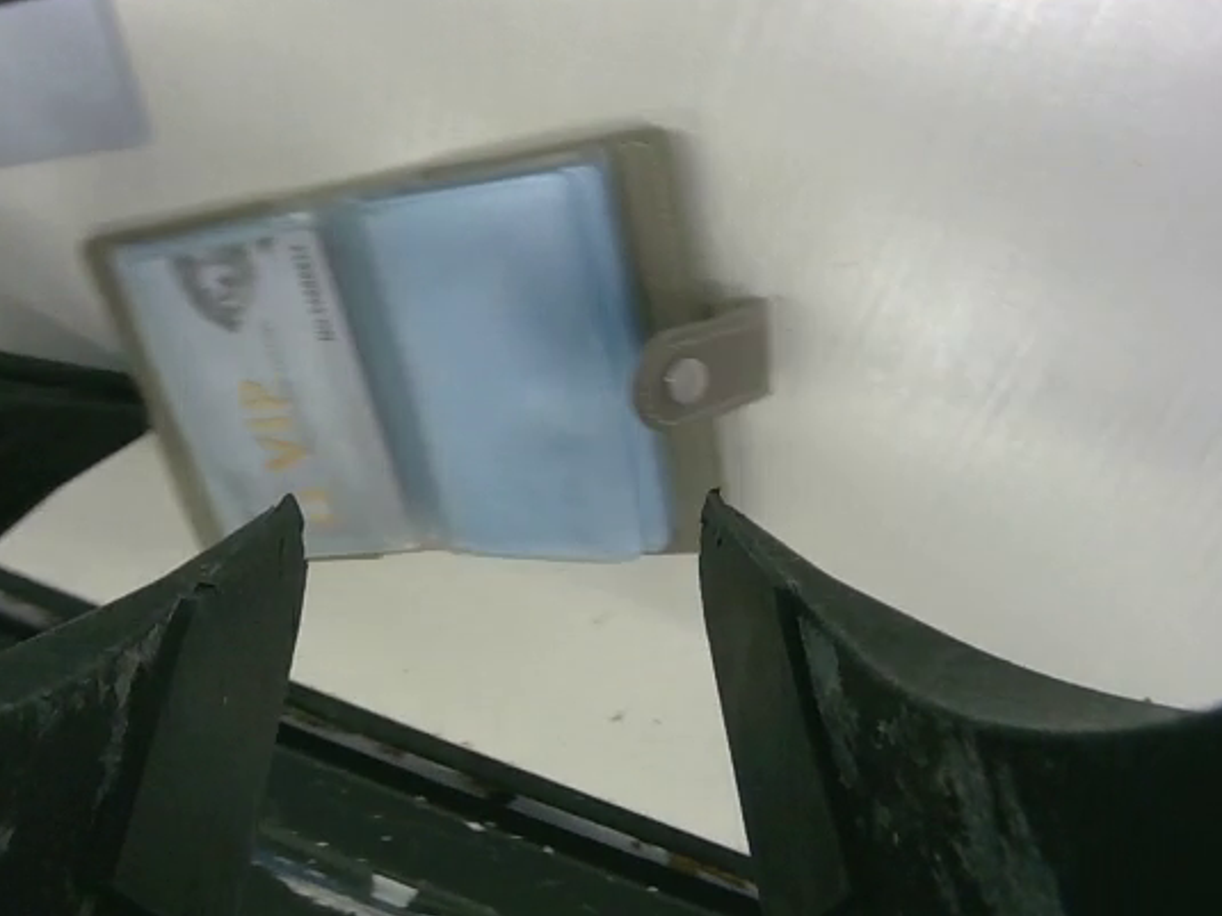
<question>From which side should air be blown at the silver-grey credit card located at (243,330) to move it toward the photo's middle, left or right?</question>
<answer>Left.</answer>
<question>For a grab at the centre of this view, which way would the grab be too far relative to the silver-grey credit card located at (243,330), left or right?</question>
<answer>Right.</answer>
